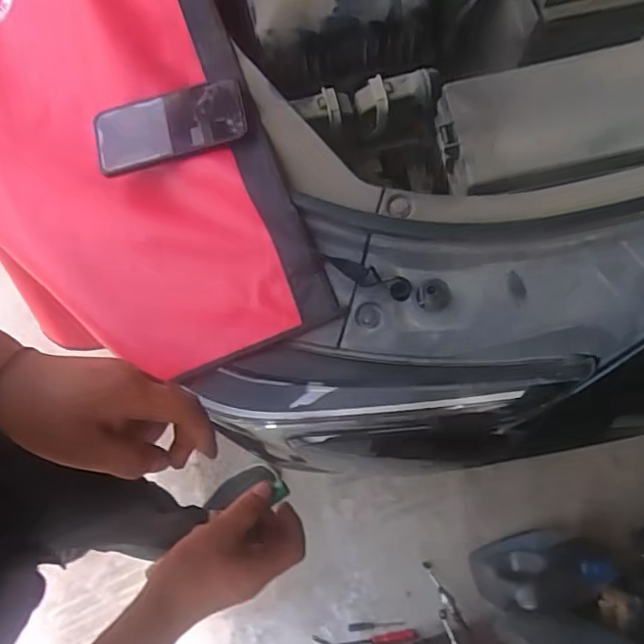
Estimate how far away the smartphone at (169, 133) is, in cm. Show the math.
Edges: (96, 147), (244, 106)
Real size parallel to the image plane ≈ 17.0 cm
Size in the image = √((244 − 96)² + (147 − 106)²) = 154 px
Focal length ≈ 570 px
Distance from the camera = focal length × real size ÷ size in the image = 570 × 17.0 ÷ 154 = 62.9 cm
